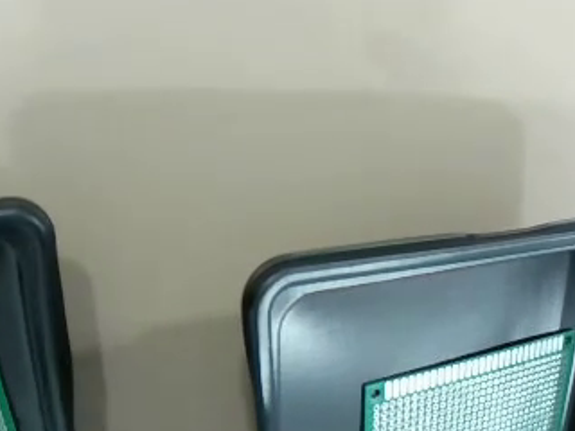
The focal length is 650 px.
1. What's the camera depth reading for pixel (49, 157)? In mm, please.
It's about 161 mm away.
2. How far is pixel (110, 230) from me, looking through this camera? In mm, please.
Roughly 170 mm from the viewpoint.
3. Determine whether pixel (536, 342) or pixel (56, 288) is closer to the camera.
It looks like pixel (56, 288) is nearer.
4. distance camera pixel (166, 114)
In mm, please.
The depth is 168 mm.
